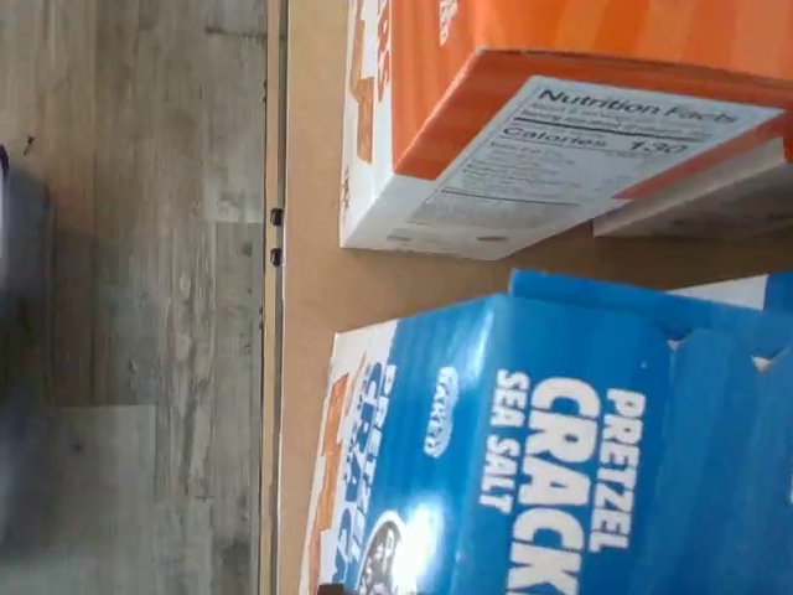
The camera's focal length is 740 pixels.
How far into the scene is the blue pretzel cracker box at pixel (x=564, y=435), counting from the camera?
114 mm
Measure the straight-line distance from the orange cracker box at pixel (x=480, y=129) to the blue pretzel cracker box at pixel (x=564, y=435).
73 mm
